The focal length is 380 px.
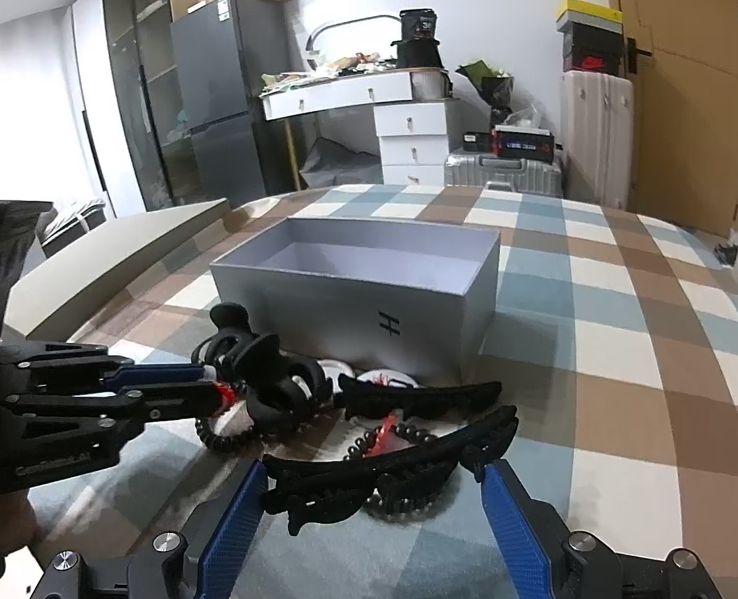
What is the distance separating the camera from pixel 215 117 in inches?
74.79

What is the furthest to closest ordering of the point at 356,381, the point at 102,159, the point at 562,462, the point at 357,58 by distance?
1. the point at 102,159
2. the point at 357,58
3. the point at 356,381
4. the point at 562,462

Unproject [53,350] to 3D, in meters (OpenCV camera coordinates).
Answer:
(-0.185, 0.020, 0.165)

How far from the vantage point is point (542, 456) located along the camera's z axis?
0.161 meters

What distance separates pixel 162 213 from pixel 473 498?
0.633 metres

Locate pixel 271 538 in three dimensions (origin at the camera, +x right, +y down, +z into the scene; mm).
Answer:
(-45, 104, 140)

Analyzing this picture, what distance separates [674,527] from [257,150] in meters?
2.197

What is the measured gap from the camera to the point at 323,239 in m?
0.318

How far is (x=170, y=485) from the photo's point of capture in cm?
16.8

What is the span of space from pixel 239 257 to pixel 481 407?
203 mm

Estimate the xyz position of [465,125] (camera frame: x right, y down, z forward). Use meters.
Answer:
(0.509, -0.969, 1.884)

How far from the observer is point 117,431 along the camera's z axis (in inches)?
4.66

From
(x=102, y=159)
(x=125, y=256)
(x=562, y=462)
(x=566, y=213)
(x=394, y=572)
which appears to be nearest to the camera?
(x=394, y=572)

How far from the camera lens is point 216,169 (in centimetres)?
208.7

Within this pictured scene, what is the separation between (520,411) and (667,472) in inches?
3.64

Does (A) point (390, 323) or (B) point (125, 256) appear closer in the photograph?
(A) point (390, 323)

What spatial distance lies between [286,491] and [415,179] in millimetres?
1811

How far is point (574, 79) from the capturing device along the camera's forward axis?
1197 mm

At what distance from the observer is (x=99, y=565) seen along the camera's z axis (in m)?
0.053

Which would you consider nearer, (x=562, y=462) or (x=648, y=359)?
(x=562, y=462)

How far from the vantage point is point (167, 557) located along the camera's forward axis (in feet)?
0.190

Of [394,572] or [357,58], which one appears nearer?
[394,572]
